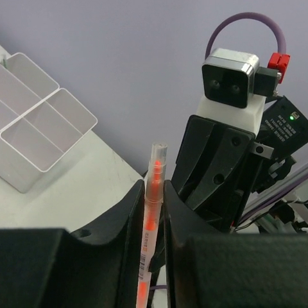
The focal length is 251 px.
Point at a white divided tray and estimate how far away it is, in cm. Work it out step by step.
Pixel: (17, 174)
Edges: (0, 176), (77, 100)
Size in the image = sqrt((77 - 0)**2 + (176 - 100)**2) = 108 px
Real size ~ 19.6 cm
Distance = focal length * real size / size in the image = 251 * 19.6 / 108 = 45.6 cm
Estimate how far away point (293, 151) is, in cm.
26.0
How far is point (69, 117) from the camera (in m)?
0.515
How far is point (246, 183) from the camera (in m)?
0.222
